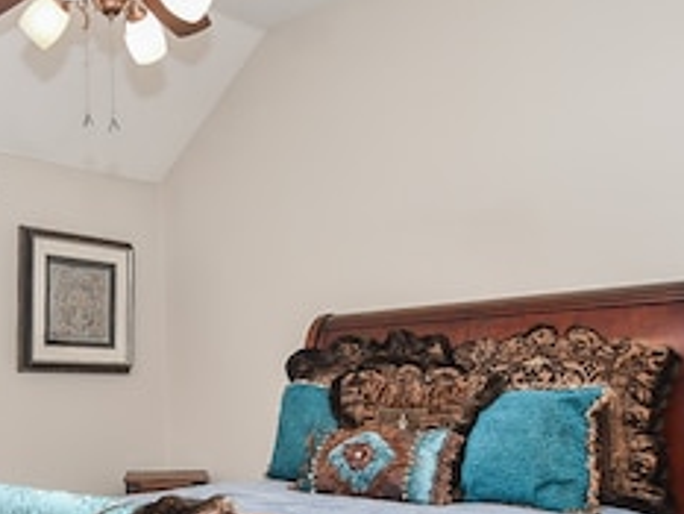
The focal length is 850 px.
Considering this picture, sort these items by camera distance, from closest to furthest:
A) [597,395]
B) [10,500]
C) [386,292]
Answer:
1. [10,500]
2. [597,395]
3. [386,292]

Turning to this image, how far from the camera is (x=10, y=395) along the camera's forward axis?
4.19m

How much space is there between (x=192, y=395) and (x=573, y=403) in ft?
8.53

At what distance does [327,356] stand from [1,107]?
209 cm

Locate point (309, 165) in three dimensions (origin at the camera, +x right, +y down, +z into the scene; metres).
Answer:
(-0.20, -0.46, 4.59)

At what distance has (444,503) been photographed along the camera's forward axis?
2.81 m

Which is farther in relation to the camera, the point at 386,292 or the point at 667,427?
the point at 386,292

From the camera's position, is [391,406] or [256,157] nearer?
[391,406]

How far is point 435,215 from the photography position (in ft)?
13.5

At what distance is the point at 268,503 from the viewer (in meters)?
2.81

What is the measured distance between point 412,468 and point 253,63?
9.17ft

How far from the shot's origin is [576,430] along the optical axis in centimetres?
284

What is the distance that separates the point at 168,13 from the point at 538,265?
193cm

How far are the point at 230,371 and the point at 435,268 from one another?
139 cm

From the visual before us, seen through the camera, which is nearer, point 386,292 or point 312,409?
point 312,409

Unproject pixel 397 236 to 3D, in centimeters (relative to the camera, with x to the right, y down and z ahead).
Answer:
(24, -8, 422)

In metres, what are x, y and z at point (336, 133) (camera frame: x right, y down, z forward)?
(-0.06, -0.61, 4.50)

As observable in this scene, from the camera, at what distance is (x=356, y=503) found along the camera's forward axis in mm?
2809

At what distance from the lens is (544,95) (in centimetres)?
388

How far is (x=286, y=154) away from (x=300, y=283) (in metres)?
0.71

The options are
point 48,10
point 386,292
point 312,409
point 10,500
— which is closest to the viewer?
point 10,500

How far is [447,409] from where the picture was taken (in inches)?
126

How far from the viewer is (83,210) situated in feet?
15.5
